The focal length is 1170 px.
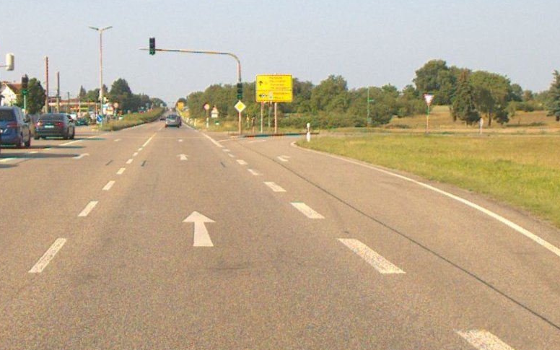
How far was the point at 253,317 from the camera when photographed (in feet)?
28.3

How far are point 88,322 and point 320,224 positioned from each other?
7807mm

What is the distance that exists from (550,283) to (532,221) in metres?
6.37

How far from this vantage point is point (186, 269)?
11.2m

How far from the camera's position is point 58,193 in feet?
69.2

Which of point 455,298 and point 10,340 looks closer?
point 10,340

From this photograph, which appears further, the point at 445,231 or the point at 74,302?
the point at 445,231

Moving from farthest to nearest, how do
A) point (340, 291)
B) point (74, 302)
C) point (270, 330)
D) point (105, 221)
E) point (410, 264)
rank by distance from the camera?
point (105, 221) → point (410, 264) → point (340, 291) → point (74, 302) → point (270, 330)

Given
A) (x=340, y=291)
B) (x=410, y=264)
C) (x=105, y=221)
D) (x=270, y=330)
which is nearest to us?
(x=270, y=330)

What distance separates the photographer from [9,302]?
9.11 m

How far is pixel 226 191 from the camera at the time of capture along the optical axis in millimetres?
22385

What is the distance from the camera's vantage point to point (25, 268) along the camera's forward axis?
438 inches

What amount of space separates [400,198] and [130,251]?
9.37m

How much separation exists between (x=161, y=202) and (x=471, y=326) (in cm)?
1148

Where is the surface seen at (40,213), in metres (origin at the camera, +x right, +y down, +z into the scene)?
(-3.51, 0.55, 16.95)

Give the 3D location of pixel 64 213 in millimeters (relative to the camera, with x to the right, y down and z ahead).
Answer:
(-3156, 547, 16974)

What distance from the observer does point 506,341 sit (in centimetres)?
804

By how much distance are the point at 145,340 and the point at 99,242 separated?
566cm

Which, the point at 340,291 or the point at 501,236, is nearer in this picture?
the point at 340,291

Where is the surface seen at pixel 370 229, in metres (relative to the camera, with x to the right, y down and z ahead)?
(1.17, 0.67, 15.29)

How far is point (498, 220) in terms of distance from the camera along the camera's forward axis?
56.0 ft

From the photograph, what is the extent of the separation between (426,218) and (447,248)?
383cm

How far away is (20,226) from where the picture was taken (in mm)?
15135
